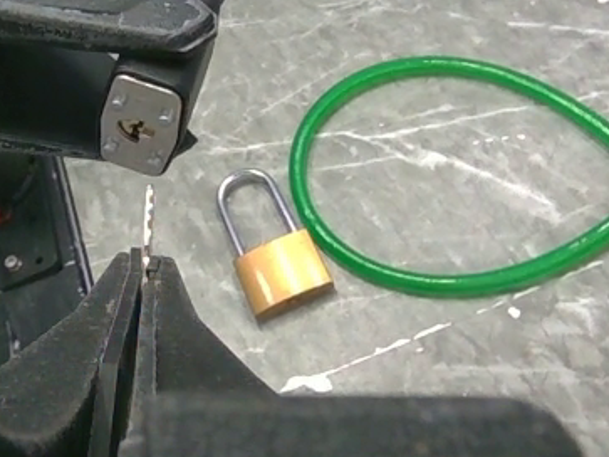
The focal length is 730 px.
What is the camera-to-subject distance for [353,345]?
48.5cm

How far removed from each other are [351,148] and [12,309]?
283 millimetres

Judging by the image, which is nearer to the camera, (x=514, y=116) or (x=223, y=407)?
(x=223, y=407)

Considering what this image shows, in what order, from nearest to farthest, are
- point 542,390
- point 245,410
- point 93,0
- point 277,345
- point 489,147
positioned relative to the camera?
point 245,410 → point 93,0 → point 542,390 → point 277,345 → point 489,147

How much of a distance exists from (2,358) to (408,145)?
336 mm

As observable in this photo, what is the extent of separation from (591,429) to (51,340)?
1.342 feet

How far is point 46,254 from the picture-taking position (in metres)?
0.543

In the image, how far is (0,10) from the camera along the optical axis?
13.4 cm

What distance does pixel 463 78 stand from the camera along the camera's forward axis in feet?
1.851

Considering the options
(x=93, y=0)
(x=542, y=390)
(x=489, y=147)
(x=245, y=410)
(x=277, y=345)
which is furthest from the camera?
(x=489, y=147)

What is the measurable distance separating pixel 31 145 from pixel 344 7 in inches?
19.16

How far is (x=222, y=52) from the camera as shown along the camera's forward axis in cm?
61.6

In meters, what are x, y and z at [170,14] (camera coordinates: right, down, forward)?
(-0.027, -0.044, 0.144)

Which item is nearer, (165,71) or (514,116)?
(165,71)

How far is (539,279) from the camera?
1.596 ft

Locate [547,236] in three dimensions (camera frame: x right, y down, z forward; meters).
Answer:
(0.151, 0.004, 0.499)

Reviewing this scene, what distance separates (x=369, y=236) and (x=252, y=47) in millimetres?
204

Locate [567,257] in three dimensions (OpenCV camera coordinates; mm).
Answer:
(156, 17, 480)

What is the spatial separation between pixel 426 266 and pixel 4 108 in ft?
1.219

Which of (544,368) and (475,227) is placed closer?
(544,368)

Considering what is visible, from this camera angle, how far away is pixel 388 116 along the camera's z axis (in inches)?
22.03

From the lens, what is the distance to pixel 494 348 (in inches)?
18.59

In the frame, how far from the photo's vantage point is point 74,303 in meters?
0.525
